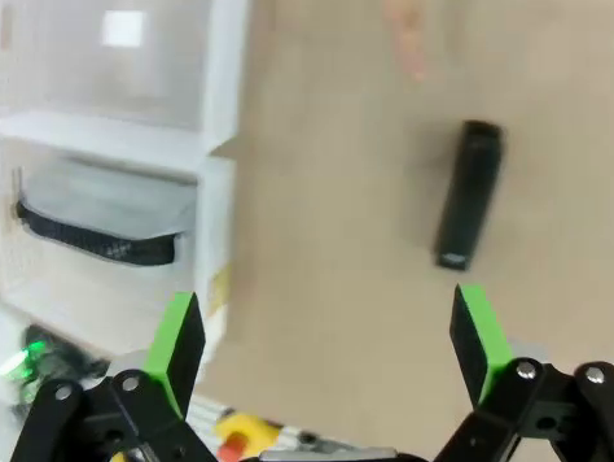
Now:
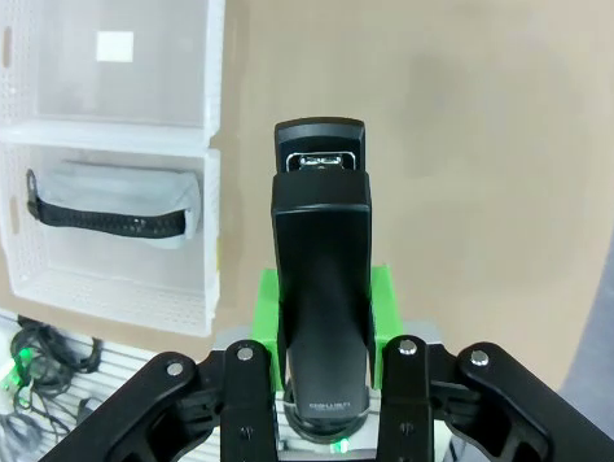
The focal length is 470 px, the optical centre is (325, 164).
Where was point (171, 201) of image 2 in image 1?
[165, 221]
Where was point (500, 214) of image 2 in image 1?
[578, 273]
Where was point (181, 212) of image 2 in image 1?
[171, 237]
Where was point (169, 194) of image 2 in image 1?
[165, 211]
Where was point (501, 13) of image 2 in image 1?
[602, 11]
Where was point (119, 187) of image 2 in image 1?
[118, 194]
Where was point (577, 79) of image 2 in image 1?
out of view
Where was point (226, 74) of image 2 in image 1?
[245, 69]
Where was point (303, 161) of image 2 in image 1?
moved
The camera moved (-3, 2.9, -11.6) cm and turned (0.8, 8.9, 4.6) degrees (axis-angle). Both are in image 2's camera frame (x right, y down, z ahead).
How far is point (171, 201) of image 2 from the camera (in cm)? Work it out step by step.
Match in image 1: (165, 221)
Lens distortion: too large to triangulate
Depth by eye ≈ 49.9 cm
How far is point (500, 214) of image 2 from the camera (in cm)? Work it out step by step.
Match in image 1: (578, 273)
Lens distortion: too large to triangulate
Depth by eye ≈ 52.2 cm
